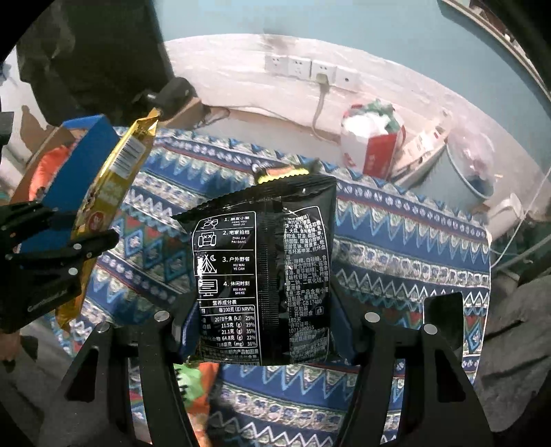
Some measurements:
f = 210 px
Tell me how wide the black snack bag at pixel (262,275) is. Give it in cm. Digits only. 6.4
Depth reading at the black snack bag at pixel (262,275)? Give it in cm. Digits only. 9.3
